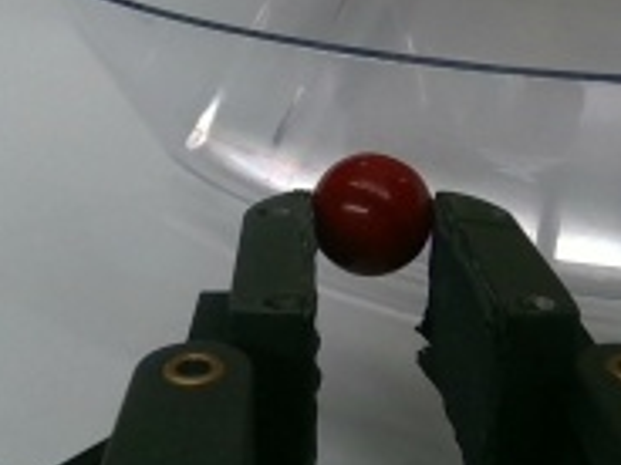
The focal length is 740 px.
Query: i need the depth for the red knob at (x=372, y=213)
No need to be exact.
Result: 10 centimeters
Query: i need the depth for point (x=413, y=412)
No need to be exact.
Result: 13 centimeters
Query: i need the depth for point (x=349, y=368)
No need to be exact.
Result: 14 centimeters
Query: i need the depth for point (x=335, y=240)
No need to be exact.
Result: 10 centimeters
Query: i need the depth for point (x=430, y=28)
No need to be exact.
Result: 18 centimeters
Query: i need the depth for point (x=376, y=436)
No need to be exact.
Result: 13 centimeters
